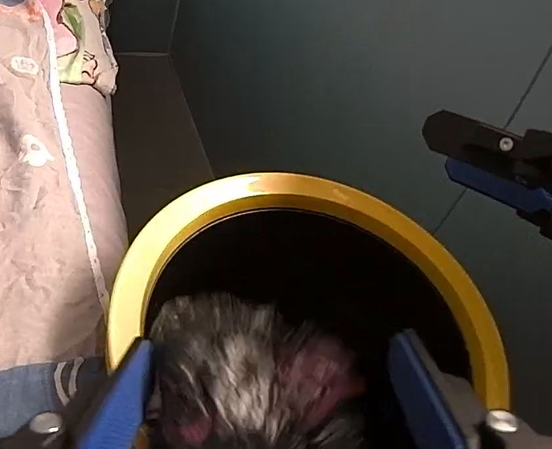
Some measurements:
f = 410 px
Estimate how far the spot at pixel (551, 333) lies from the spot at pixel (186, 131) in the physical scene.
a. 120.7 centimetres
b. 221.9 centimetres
a. 120.7 centimetres
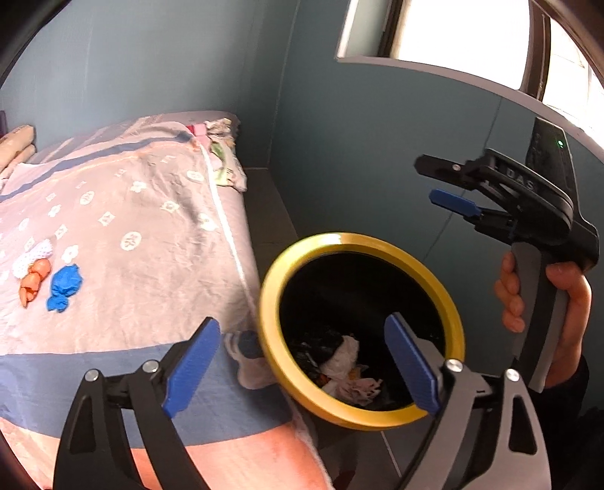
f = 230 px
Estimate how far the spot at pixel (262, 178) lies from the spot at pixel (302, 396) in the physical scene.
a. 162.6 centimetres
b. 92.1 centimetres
a. 162.6 centimetres
